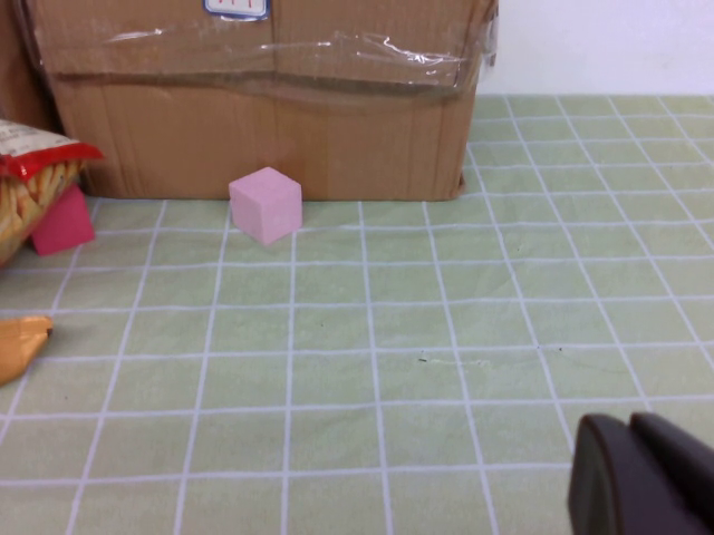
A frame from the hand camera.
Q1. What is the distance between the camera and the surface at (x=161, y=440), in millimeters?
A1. Depth: 352 millimetres.

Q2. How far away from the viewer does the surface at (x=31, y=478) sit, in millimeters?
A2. Depth: 334 millimetres.

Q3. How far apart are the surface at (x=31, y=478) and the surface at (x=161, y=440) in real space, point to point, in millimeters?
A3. Around 62 millimetres, point to point.

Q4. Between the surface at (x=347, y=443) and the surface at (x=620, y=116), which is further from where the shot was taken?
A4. The surface at (x=620, y=116) is farther.

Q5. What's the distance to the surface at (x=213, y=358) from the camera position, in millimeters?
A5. Somewhere near 395 millimetres.

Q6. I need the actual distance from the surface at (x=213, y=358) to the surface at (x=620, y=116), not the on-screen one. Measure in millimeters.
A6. It's about 445 millimetres.

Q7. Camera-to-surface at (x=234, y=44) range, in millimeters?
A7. Maybe 420 millimetres.

